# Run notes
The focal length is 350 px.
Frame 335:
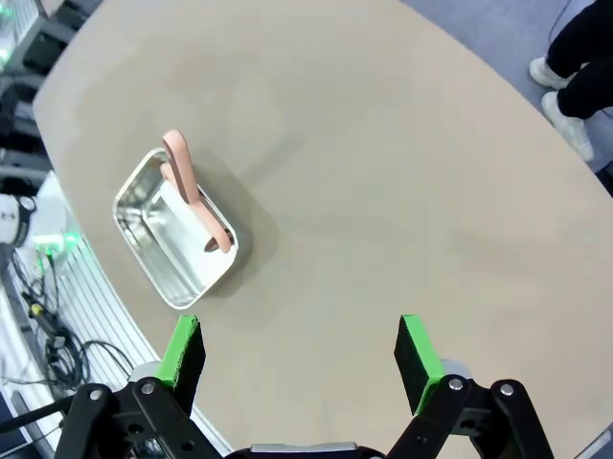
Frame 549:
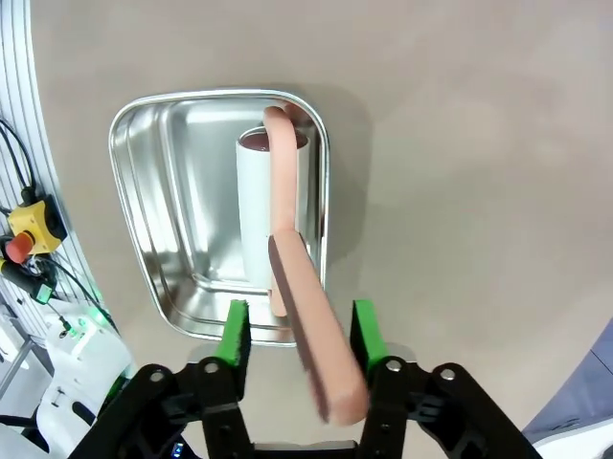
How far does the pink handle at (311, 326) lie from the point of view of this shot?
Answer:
127 mm
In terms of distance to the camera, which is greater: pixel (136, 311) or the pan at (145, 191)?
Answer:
pixel (136, 311)
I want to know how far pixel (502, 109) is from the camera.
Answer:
198 mm
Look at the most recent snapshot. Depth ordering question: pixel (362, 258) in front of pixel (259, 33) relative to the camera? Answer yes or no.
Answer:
no
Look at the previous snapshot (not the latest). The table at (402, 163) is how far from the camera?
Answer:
376 mm
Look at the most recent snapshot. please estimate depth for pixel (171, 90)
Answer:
212 mm
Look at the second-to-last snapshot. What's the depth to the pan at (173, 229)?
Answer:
456 mm
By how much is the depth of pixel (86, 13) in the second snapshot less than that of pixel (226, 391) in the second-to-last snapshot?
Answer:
247 mm
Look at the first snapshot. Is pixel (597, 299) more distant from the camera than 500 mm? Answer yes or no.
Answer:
no
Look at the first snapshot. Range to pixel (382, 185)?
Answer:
382 mm
